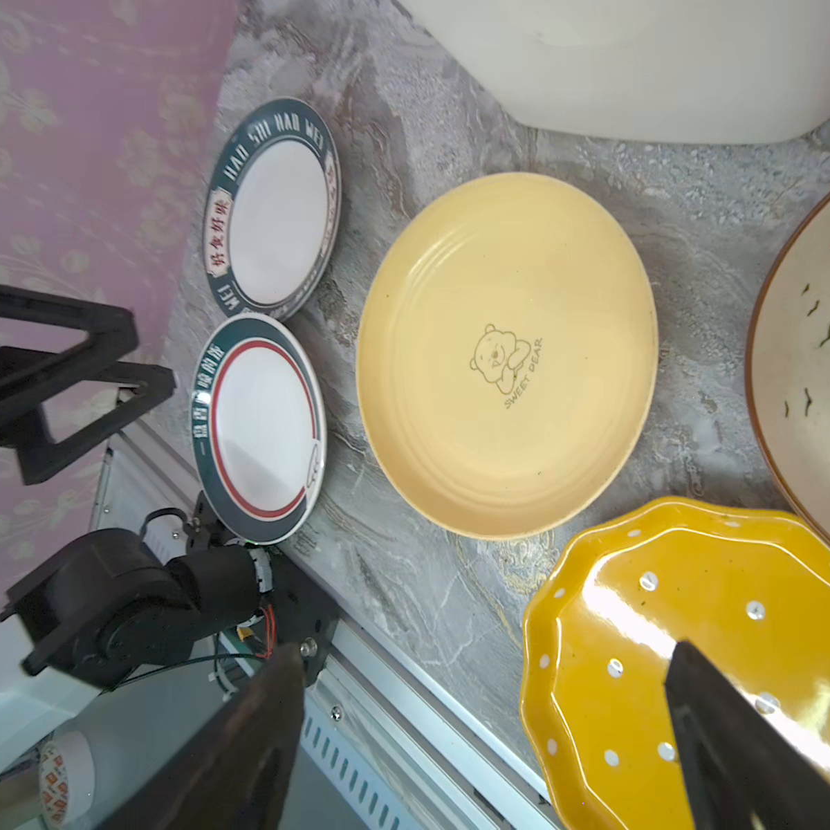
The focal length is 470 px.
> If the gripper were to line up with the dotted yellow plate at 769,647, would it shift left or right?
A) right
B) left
A)
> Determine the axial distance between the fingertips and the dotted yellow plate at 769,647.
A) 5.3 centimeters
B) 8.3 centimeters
B)
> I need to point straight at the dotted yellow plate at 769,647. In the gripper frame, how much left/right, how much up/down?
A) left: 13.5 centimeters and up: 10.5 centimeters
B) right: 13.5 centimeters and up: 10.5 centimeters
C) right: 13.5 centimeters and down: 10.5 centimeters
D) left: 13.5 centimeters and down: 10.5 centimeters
C)
